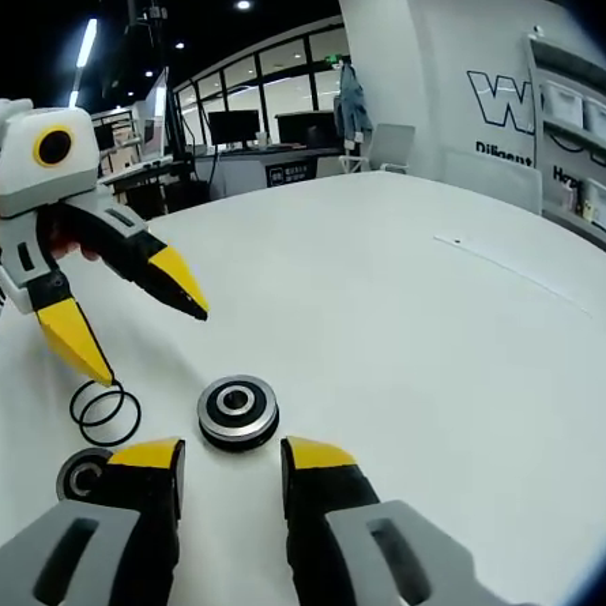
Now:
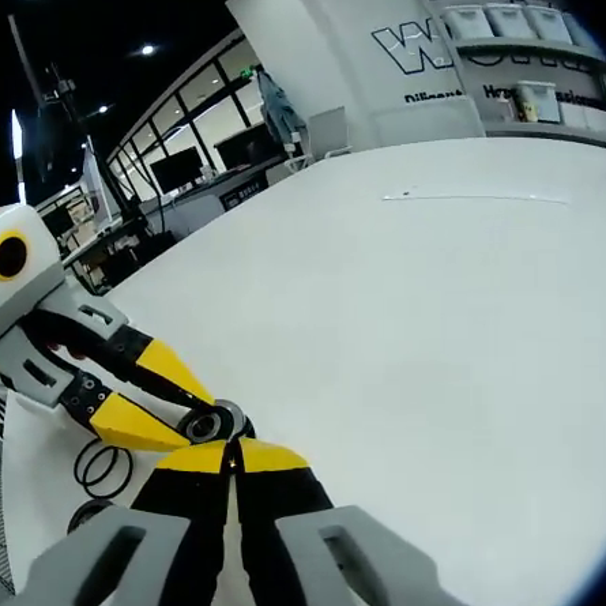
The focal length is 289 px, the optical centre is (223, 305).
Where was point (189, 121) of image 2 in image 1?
[259, 85]
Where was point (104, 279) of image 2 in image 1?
[129, 204]
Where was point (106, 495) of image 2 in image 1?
[107, 442]
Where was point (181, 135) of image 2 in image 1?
[247, 95]
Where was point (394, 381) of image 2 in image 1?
[409, 416]
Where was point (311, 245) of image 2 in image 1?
[358, 254]
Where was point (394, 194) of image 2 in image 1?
[444, 236]
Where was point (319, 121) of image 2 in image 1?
[386, 131]
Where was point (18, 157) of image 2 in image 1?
[80, 66]
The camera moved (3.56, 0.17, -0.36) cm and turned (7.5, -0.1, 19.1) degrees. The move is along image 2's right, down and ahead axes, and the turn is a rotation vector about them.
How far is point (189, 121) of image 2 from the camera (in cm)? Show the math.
In image 1: (259, 85)
Lens distortion: too large to triangulate
Depth ~ 354.1 cm
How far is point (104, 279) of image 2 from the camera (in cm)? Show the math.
In image 1: (129, 204)
Lens distortion: too large to triangulate
Depth ~ 311.8 cm
